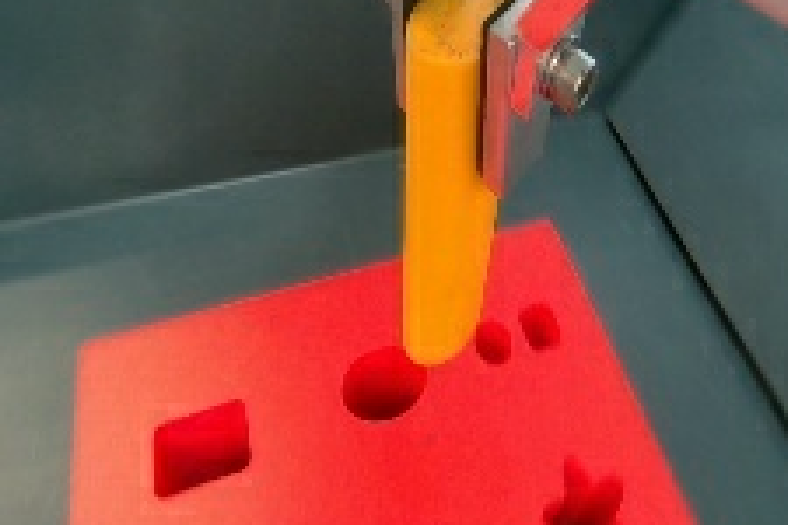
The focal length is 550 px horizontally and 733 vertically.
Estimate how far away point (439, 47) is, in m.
0.123
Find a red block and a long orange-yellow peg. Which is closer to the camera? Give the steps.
Red block: at (264, 484), depth ≈ 20.7 cm
Long orange-yellow peg: at (450, 215), depth ≈ 15.0 cm
Comparison: 15.0 < 20.7
Closer to the camera: long orange-yellow peg
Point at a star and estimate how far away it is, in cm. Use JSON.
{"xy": [586, 512], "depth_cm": 23.6}
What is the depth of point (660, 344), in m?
0.326
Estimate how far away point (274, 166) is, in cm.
35.4
